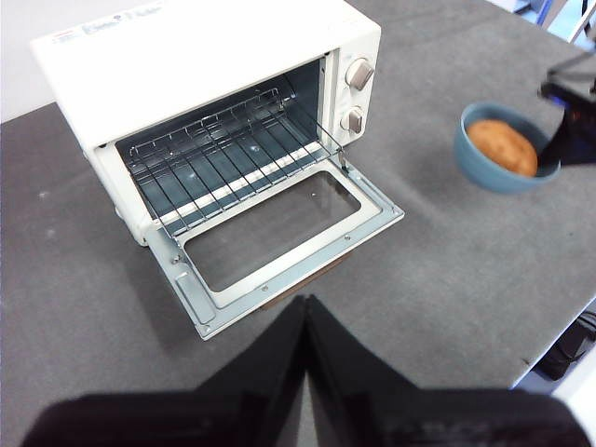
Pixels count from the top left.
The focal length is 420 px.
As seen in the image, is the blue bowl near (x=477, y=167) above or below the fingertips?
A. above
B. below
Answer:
A
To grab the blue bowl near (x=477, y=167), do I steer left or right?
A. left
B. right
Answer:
B
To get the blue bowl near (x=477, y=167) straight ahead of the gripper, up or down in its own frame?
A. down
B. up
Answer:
A
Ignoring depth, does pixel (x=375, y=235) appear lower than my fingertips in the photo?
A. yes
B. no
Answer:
B
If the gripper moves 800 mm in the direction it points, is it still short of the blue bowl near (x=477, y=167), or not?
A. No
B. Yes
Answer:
A
